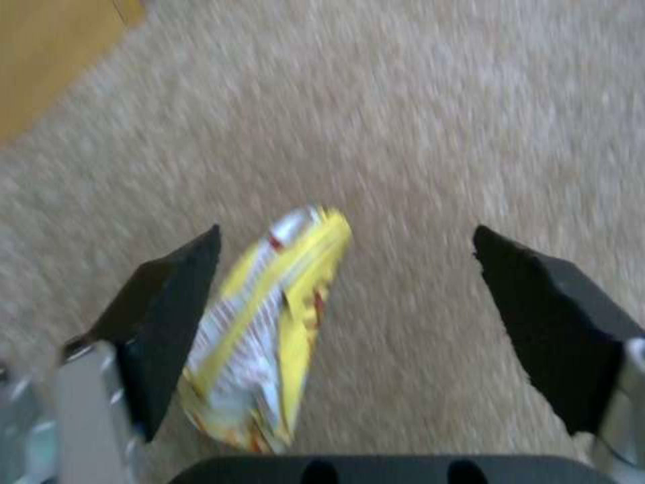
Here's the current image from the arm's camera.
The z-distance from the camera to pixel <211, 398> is 14.0 cm.
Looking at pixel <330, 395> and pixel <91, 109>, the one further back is pixel <91, 109>.
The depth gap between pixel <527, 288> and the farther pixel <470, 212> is 9.7 cm.
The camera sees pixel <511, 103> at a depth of 21.4 cm.
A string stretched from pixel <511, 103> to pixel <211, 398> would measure 22.2 cm.
